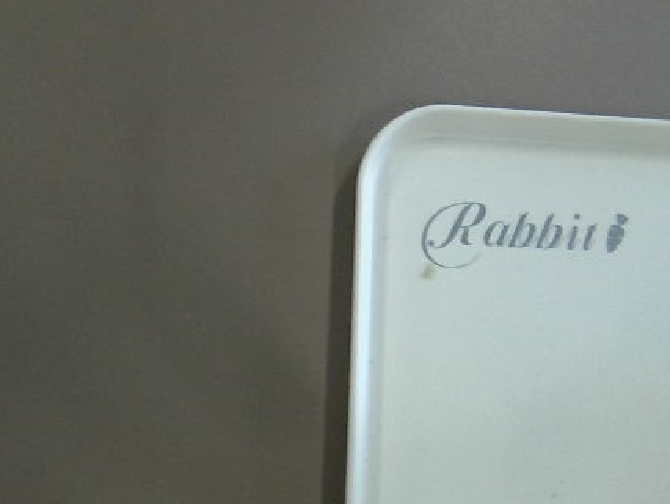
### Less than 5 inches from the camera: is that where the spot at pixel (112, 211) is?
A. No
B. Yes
A

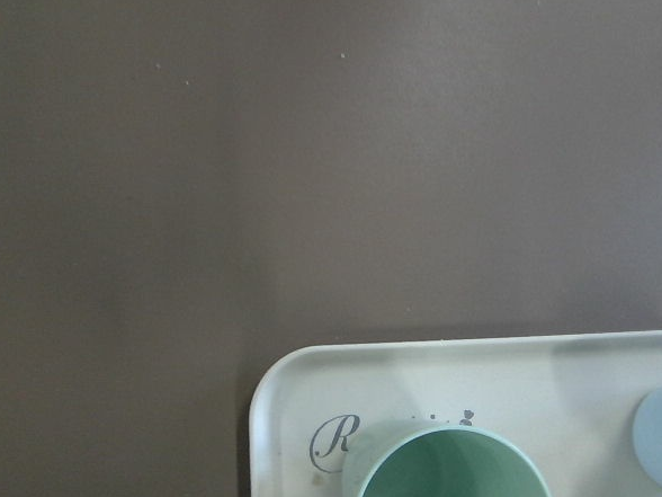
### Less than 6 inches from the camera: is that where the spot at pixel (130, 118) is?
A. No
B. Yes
A

